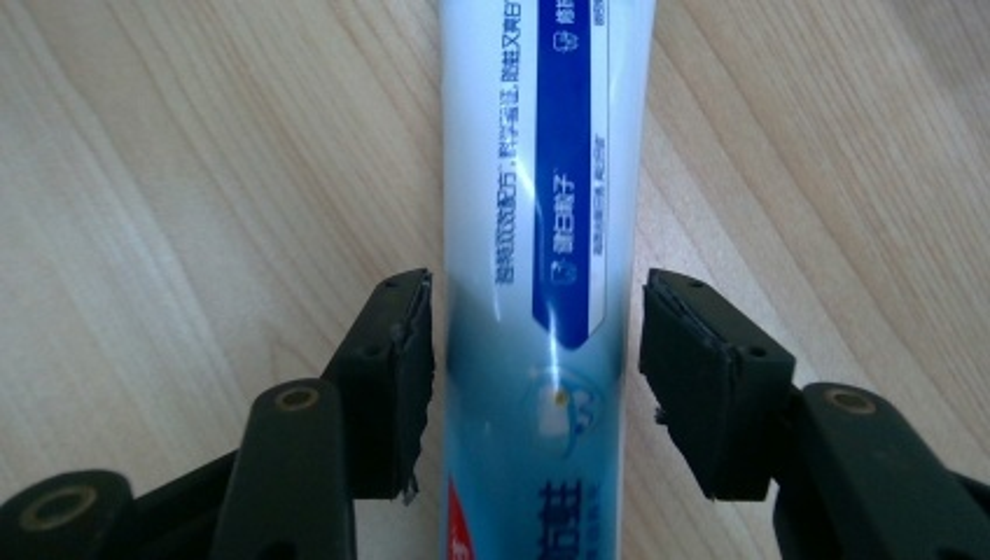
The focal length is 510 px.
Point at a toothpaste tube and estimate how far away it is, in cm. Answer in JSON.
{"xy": [545, 57], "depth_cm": 9.9}
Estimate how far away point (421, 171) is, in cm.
12.9
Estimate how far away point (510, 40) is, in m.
0.100
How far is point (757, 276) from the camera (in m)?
0.126
